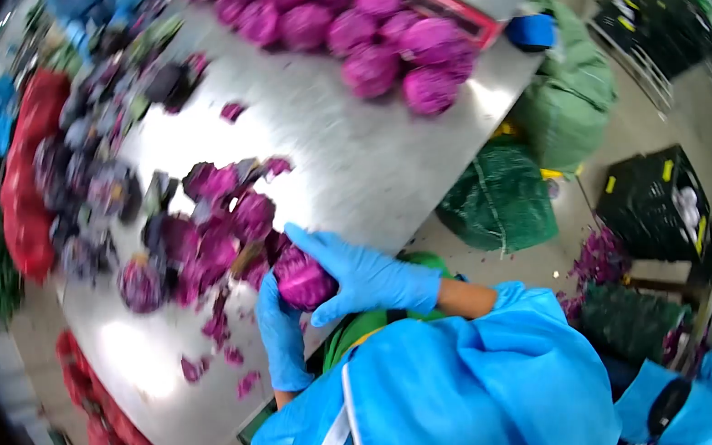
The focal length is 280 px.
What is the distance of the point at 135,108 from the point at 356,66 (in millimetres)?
600

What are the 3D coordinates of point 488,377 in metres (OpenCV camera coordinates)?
(0.100, 0.123, 0.177)

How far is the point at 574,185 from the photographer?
121.7 centimetres

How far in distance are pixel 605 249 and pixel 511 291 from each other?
1557 mm

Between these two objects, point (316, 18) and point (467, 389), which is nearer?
point (467, 389)

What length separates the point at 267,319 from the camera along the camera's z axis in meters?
0.325

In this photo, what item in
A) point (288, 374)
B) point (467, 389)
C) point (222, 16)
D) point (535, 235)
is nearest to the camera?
point (467, 389)

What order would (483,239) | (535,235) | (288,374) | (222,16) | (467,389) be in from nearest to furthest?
(467,389) → (288,374) → (222,16) → (535,235) → (483,239)

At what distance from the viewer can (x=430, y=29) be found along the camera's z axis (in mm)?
361

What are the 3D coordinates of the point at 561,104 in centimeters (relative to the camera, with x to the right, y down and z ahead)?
(54.9, -31.3, 55.6)

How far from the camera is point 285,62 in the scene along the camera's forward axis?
1.786 feet

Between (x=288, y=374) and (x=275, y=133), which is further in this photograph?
(x=275, y=133)

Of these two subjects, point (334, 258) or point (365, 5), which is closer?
point (334, 258)

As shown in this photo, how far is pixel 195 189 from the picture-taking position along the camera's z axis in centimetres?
49.1

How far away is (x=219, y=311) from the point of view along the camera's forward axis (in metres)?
0.496

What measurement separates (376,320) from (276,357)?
0.598 ft

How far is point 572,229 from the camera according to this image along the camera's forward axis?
4.037 feet

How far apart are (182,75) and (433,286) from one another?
700mm

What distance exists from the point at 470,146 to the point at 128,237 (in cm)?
78.4

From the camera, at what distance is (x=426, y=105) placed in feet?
1.457

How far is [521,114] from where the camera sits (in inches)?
30.98

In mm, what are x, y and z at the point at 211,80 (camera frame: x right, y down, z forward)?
(-356, -332, 547)

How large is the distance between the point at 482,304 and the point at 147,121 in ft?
2.705
